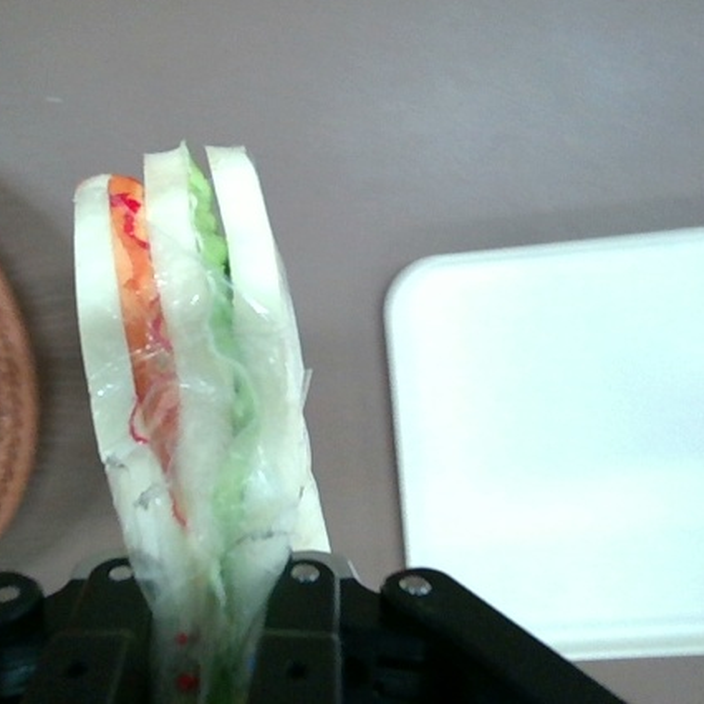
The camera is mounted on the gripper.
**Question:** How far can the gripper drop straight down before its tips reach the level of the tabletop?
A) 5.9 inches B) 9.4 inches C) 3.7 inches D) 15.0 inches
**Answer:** B

